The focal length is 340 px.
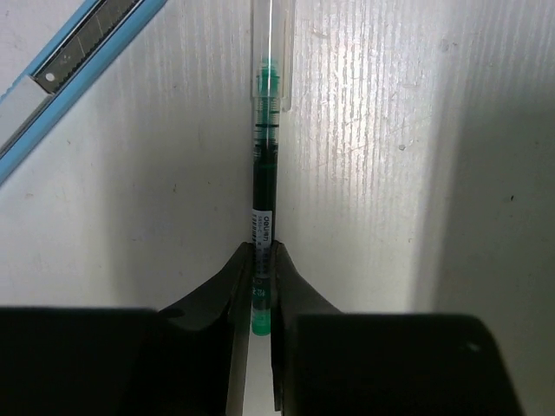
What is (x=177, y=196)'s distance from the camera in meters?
0.14

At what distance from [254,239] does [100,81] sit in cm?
8.7

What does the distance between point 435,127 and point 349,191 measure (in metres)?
0.04

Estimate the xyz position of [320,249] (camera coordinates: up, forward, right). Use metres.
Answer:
(-0.016, 0.150, 0.019)

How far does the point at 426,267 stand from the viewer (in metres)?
0.15

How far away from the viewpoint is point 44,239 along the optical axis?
14.8 cm

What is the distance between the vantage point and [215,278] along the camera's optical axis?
0.332ft

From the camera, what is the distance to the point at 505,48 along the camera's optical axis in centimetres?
12.9

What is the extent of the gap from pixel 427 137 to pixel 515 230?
6.0 centimetres

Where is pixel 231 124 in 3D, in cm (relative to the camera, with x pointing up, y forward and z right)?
(3.6, 13.6, -1.8)

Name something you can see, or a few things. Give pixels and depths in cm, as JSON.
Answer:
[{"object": "green pen", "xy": [265, 173], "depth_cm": 13.6}]

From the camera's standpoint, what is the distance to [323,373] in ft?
0.10

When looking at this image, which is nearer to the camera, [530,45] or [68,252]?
[530,45]

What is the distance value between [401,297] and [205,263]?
92 millimetres

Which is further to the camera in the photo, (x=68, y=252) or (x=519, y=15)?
(x=68, y=252)

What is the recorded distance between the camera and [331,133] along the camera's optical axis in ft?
0.45

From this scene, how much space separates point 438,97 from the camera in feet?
0.44
